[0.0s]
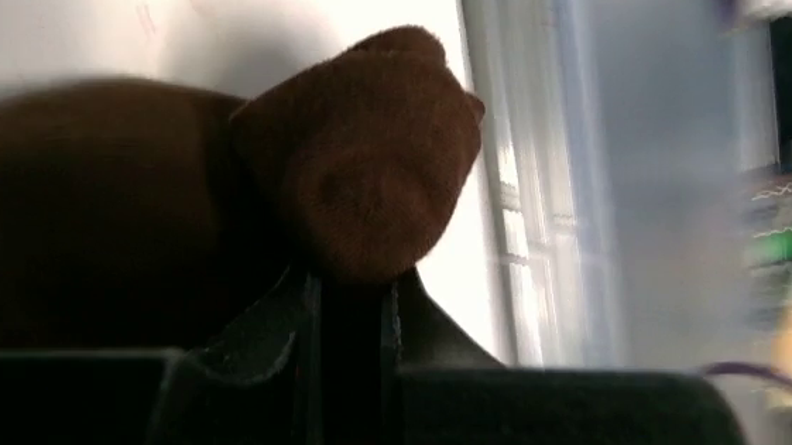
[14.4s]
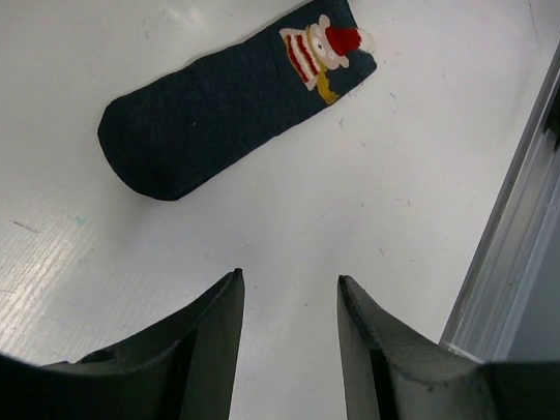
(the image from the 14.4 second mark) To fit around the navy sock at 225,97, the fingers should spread 7.9 cm.
